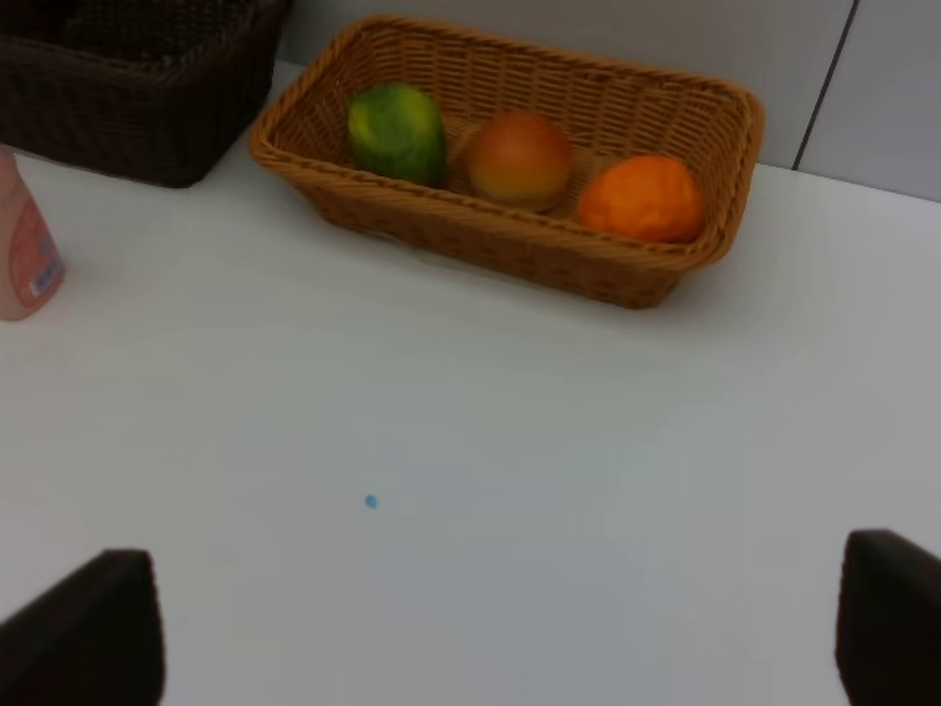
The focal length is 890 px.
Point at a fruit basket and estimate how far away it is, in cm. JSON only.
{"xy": [619, 111], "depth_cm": 59.1}
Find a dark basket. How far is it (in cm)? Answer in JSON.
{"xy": [136, 88], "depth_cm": 50.7}
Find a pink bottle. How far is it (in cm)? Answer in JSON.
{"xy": [31, 264], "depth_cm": 48.9}
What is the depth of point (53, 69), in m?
0.512
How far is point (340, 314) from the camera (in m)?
0.519
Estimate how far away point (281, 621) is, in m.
0.394
